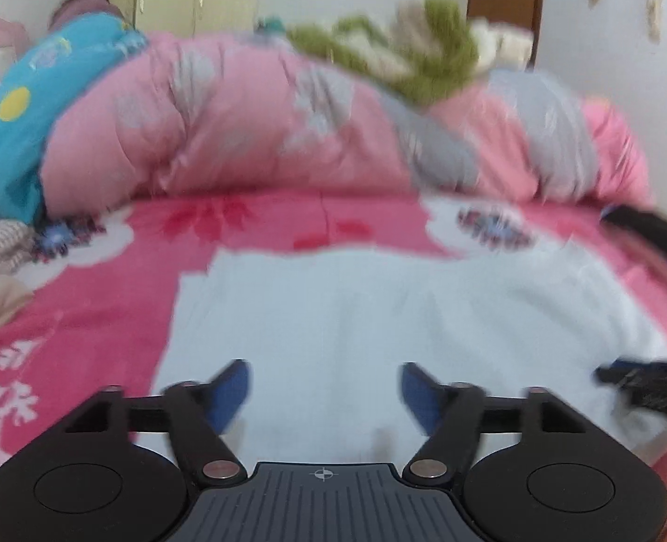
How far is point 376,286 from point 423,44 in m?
0.37

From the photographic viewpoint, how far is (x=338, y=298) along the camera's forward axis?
0.925 feet

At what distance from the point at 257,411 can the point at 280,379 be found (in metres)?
0.03

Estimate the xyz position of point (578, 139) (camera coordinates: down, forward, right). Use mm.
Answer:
(-270, 544, 495)

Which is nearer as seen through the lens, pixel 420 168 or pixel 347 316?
pixel 347 316

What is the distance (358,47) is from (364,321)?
424mm

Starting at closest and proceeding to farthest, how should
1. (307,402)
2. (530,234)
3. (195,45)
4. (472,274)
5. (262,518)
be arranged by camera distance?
(262,518) < (307,402) < (472,274) < (195,45) < (530,234)

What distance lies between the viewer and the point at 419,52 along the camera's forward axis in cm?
42.8

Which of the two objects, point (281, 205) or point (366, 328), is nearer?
point (366, 328)

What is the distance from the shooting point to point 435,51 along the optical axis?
414 mm

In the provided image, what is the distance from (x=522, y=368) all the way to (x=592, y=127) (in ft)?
2.27

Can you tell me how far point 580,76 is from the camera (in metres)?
1.33

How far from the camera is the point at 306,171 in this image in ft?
1.53

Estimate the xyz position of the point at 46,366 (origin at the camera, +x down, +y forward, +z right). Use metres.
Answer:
(0.069, 0.189, -0.215)

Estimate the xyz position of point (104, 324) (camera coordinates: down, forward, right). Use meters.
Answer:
(0.042, 0.239, -0.186)

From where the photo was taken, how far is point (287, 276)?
0.30 m

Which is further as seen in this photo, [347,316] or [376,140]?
[376,140]

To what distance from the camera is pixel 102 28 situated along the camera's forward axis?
56.8cm

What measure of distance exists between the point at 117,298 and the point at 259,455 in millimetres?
205

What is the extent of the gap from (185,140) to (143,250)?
0.553 ft

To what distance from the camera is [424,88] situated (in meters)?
0.46

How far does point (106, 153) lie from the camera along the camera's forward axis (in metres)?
0.35

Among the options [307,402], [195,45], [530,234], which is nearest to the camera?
[307,402]
